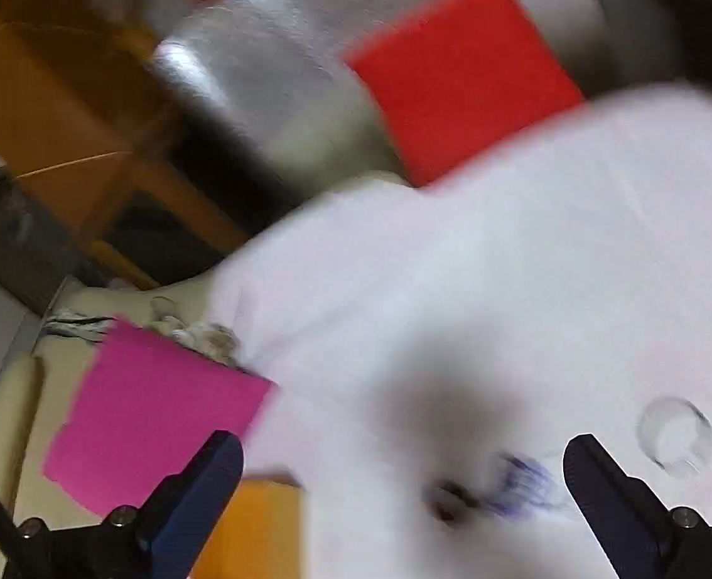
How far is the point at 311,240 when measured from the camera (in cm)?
70.3

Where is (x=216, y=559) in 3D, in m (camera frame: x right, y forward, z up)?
(-0.236, 0.470, -0.416)

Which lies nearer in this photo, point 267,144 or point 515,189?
point 515,189

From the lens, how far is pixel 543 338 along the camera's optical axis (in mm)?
382

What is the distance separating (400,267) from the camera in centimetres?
60.5

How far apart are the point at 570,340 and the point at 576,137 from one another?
38.9 cm

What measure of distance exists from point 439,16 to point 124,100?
2.544 ft

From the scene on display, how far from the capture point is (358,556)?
361 mm

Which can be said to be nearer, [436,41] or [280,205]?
[436,41]

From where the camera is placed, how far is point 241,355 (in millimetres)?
734

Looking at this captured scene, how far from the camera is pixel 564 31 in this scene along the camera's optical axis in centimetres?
66.4

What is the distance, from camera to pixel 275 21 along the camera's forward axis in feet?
2.375

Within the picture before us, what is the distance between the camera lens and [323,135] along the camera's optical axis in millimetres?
971

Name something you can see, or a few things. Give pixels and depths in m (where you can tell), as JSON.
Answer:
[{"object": "clear ring", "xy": [675, 434]}, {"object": "orange box", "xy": [250, 570], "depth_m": 0.431}]

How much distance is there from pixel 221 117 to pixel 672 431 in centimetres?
110.1

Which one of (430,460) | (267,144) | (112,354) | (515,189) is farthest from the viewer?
(267,144)

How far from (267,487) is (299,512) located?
58 mm

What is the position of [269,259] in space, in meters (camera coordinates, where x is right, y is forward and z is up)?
(-0.170, 0.745, 0.061)
